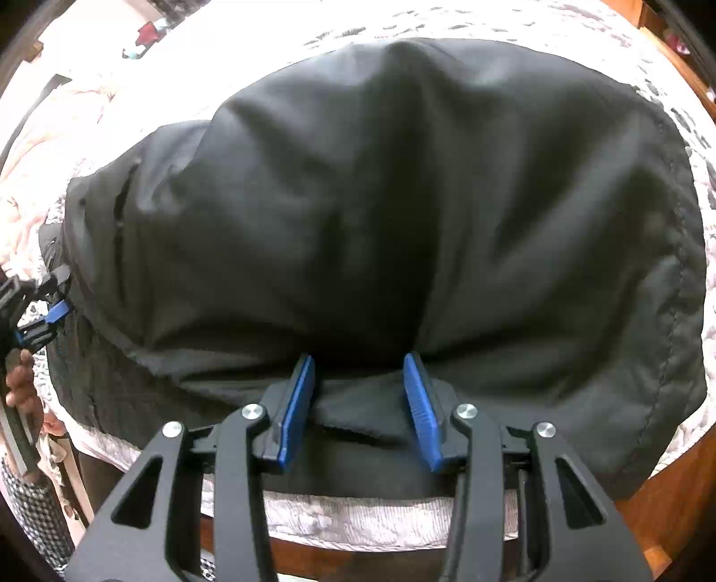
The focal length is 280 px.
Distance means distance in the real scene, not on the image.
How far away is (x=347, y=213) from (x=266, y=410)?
0.249 ft

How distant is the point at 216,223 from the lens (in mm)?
102

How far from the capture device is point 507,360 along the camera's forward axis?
10.1cm

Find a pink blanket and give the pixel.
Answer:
[27,178]

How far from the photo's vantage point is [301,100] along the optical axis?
3.85 inches

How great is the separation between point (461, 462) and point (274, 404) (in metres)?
0.061

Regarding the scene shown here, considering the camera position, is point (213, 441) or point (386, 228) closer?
point (213, 441)

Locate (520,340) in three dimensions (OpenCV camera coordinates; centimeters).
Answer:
(6.6, 1.9, 10.0)

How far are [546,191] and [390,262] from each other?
74 millimetres

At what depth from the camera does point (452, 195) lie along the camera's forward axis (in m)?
0.101

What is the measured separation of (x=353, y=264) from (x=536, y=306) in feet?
0.250

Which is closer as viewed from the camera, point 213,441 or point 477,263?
point 213,441

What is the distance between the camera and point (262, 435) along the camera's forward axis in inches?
2.75

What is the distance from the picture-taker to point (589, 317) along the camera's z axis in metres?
0.088

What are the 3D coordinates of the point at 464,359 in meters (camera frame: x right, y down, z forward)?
(0.044, 0.028, 0.110)

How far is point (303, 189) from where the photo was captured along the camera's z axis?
0.102m

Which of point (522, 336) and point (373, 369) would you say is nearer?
point (522, 336)

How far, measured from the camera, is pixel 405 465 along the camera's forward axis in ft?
0.337

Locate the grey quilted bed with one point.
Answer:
[514, 27]
